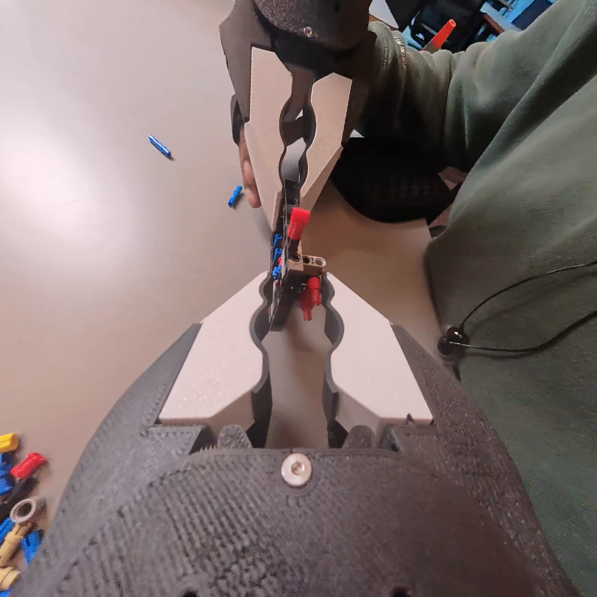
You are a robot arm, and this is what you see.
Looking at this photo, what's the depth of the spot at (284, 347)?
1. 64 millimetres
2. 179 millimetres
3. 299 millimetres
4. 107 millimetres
2. 179 millimetres
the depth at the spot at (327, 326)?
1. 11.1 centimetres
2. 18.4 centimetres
1. 11.1 centimetres
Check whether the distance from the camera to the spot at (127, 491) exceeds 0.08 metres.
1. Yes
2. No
2. No
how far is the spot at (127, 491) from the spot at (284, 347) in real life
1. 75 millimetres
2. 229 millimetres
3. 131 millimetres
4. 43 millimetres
3. 131 millimetres
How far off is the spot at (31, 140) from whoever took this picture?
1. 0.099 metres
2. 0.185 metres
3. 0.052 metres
2. 0.185 metres
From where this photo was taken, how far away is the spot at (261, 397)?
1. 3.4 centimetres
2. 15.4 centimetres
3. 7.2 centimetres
3. 7.2 centimetres
